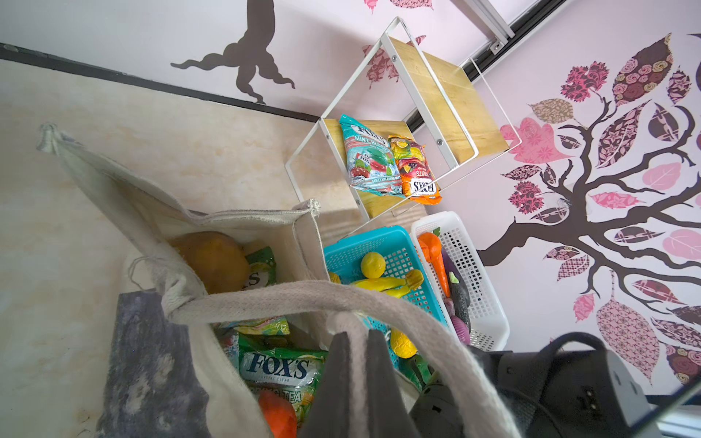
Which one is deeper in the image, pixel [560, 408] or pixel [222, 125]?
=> I think pixel [222, 125].
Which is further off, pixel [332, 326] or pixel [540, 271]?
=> I think pixel [540, 271].
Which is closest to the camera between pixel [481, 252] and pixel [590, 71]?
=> Pretty sure it's pixel [590, 71].
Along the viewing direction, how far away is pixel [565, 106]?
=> It's 62.9 cm away.
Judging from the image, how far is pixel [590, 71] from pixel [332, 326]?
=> About 84.0 cm, straight-line.
